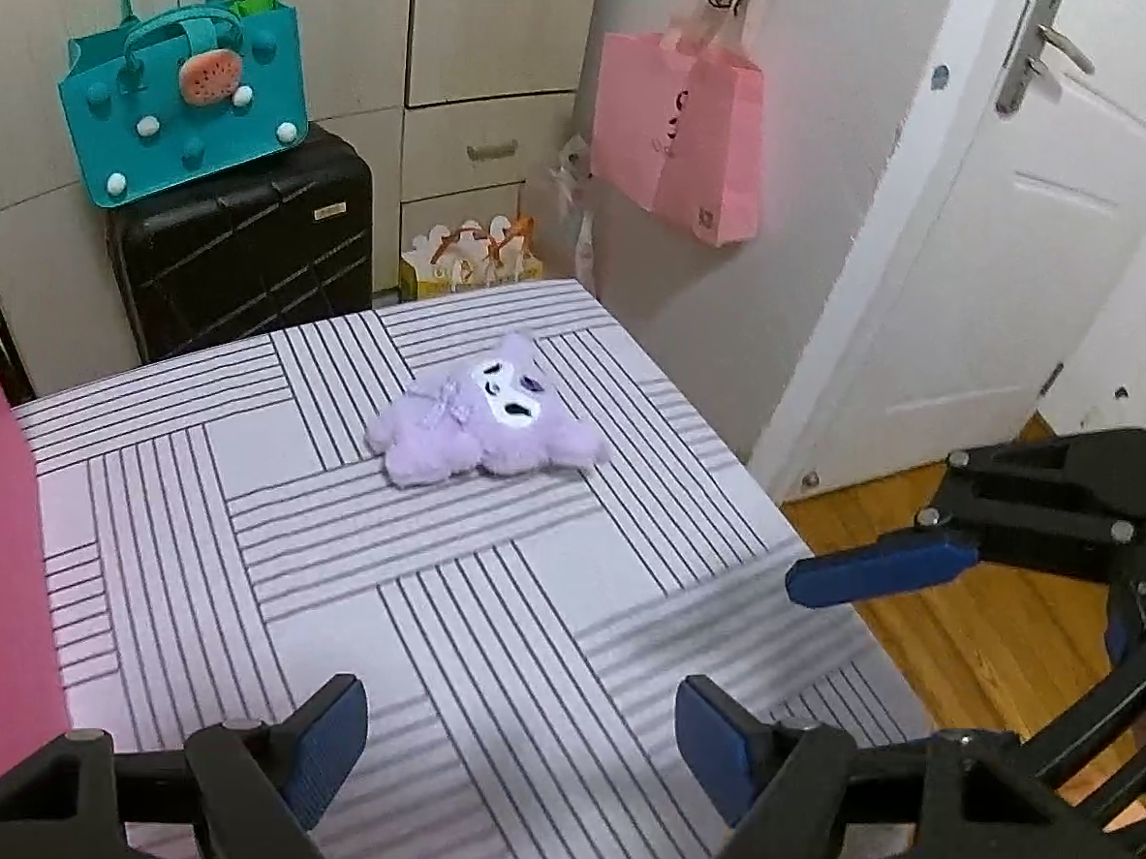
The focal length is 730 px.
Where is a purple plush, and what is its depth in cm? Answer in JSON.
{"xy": [492, 414], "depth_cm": 36.5}
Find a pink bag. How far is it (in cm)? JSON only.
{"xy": [680, 95], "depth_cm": 88.6}
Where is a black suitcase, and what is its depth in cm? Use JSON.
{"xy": [265, 243], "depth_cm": 85.4}
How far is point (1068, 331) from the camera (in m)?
1.193
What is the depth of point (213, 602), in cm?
31.6
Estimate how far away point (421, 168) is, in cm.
115.2
